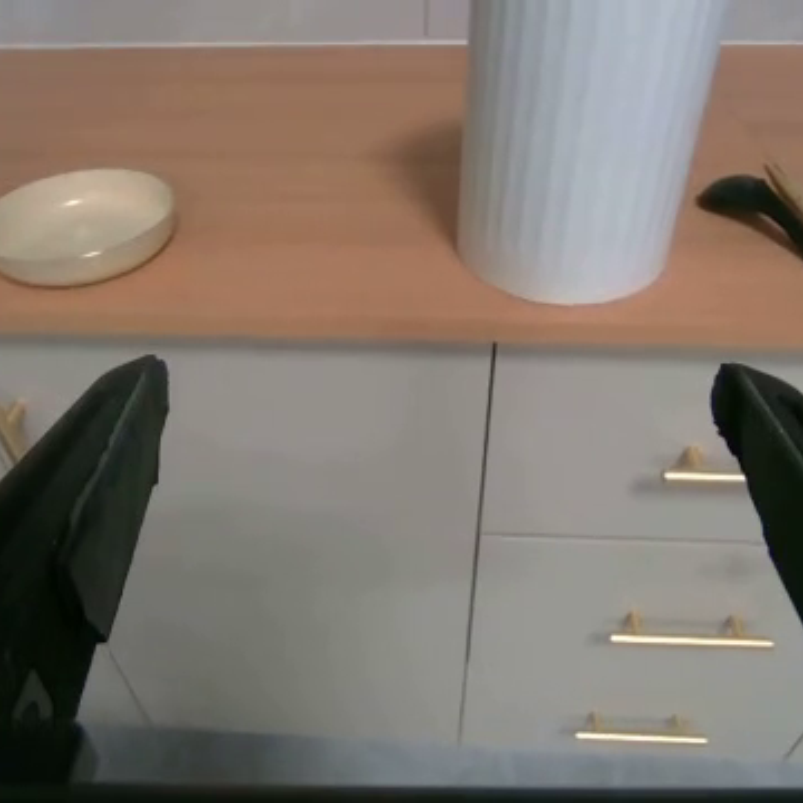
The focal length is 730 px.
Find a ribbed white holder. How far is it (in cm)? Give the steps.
Pixel: (585, 146)
Opposite edges: (462, 142), (691, 155)
Size in the image = sqrt((691 - 462)**2 + (155 - 142)**2) = 229 px
Actual size ~ 12.4 cm
Depth = focal length * actual size / size in the image = 730 * 12.4 / 229 = 39.5 cm
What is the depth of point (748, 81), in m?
0.705
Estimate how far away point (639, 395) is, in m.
0.473
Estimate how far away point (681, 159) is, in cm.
39.0
